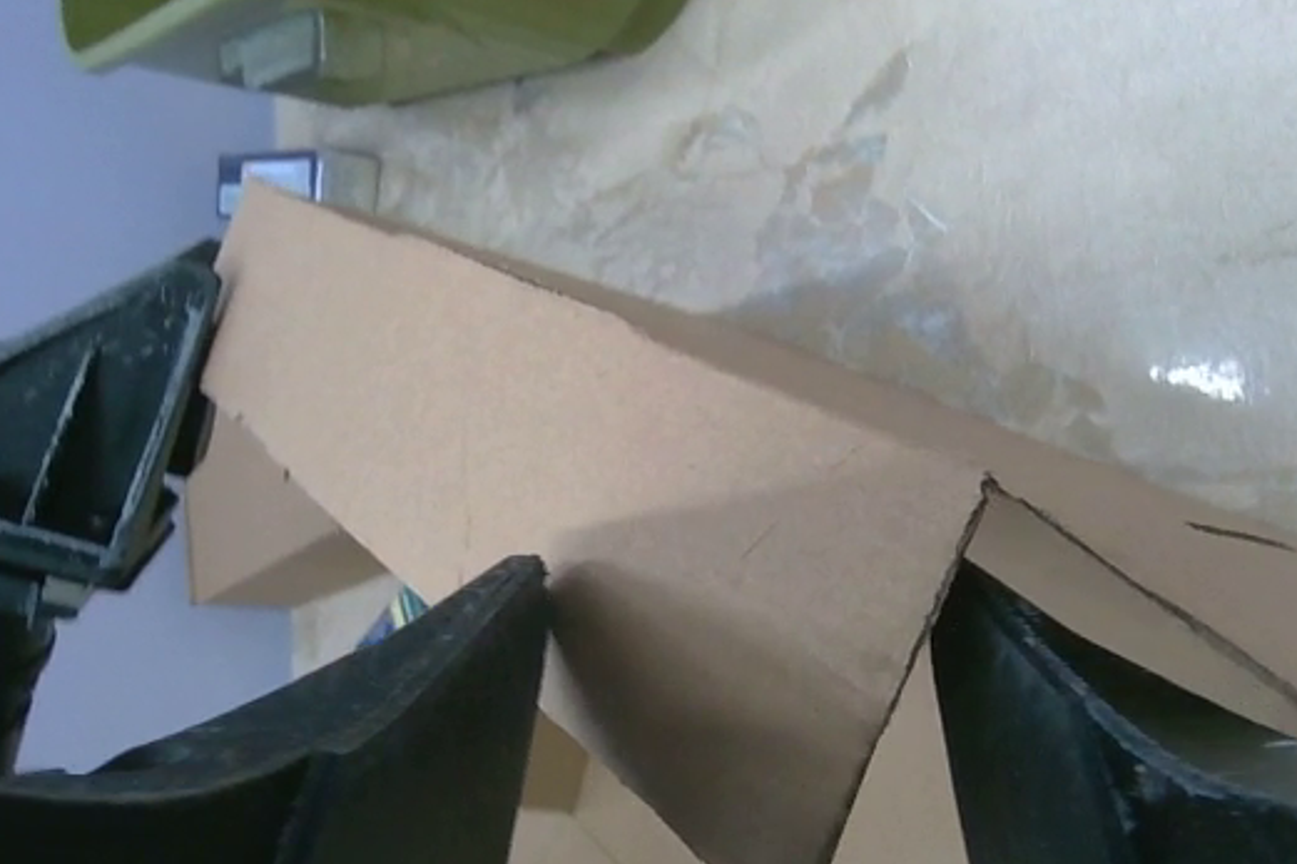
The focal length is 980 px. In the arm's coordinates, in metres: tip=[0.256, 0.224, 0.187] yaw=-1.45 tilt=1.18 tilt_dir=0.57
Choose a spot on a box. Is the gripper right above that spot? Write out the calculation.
Box: at (753, 519)
Going straight down, the gripper lands at: (732, 578)
Gap right in the picture ≈ 0.018 m
Gap up in the picture ≈ 0.008 m
Picture right, in the arm's axes = (cos(yaw), sin(yaw)) = (cos(-1.45), sin(-1.45)) = (0.121, -0.993)
Picture up, in the arm's axes = (-sin(yaw), cos(yaw)) = (0.993, 0.121)
Move = gap right * picture right + gap up * picture up = 0.018 * (0.121, -0.993) + 0.008 * (0.993, 0.121) = (0.010, -0.017) m
Goal = tip + move = (0.256, 0.224) + (0.010, -0.017) = (0.266, 0.207) m
Length of the move = sqrt(0.010^2 + (-0.017)^2) = 0.01972 m
Lined up (within 0.02 m)? 0.01972 < 0.02, so yes
